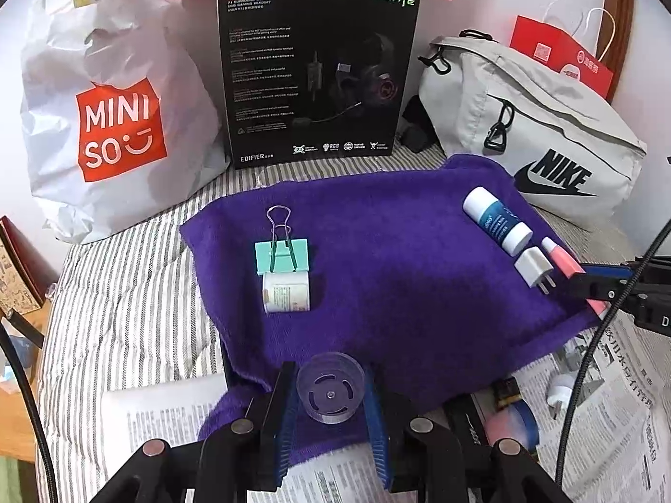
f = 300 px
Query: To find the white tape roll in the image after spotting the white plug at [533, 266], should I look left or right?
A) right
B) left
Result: B
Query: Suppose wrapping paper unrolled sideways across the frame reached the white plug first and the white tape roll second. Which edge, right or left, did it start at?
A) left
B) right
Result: B
